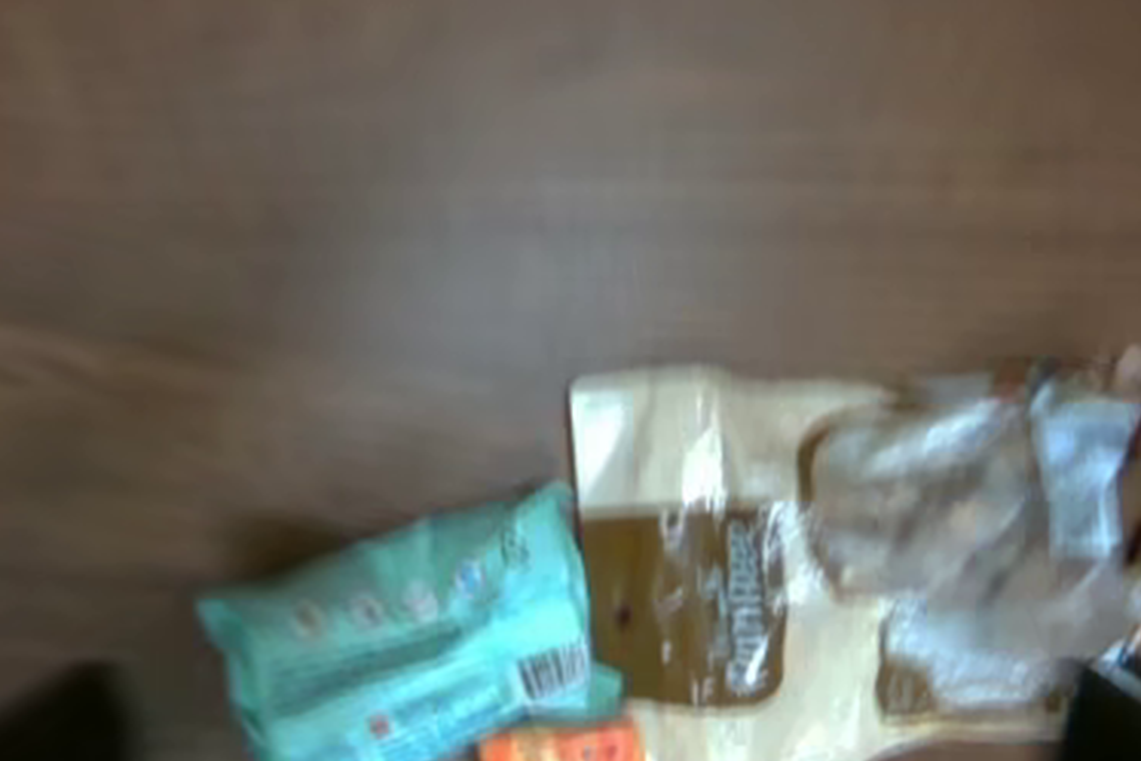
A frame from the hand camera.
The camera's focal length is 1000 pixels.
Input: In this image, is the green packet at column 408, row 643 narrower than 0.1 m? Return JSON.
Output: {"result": true}
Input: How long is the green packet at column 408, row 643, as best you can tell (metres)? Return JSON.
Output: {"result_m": 0.111}
